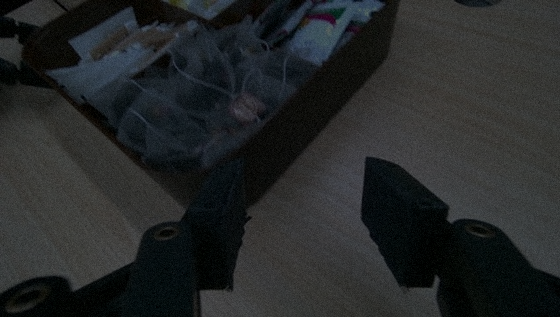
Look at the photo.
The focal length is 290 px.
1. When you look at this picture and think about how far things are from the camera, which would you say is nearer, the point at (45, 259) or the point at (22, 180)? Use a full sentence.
Measured from the camera, the closer of the point at (45, 259) and the point at (22, 180) is the point at (45, 259).
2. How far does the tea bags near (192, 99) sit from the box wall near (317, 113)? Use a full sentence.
The vector from the box wall near (317, 113) to the tea bags near (192, 99) has a length of 87 mm.
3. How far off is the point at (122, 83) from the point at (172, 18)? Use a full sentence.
Taking depth into account, the point at (172, 18) and the point at (122, 83) are 111 mm apart.
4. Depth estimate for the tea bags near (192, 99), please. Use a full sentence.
The range from the camera to the tea bags near (192, 99) is 190 mm.
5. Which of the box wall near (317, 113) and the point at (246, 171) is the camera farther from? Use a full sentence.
Depth comparison of the box wall near (317, 113) and the point at (246, 171): the farther is the box wall near (317, 113).
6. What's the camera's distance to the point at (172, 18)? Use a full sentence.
The photo places the point at (172, 18) at a depth of 280 mm.
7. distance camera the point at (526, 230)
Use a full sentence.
The point at (526, 230) appears at a camera distance of 171 mm.
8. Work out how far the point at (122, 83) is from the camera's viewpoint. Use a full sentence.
Measured from the camera, the point at (122, 83) is 206 mm away.
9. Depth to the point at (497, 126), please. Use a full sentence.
The distance from the camera to the point at (497, 126) is 211 mm.
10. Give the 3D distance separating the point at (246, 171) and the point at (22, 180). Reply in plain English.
Straight-line distance, the point at (246, 171) to the point at (22, 180): 219 mm.
